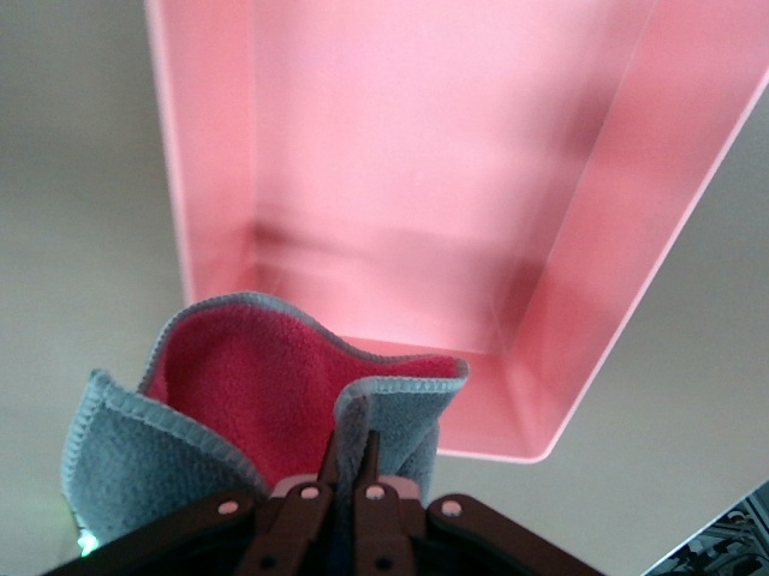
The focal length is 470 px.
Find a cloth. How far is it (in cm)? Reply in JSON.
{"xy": [246, 389], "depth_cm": 18.8}
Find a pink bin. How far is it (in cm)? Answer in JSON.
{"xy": [463, 179], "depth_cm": 31.4}
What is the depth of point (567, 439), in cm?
47.3
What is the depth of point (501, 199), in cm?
32.2
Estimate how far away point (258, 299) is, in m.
0.213
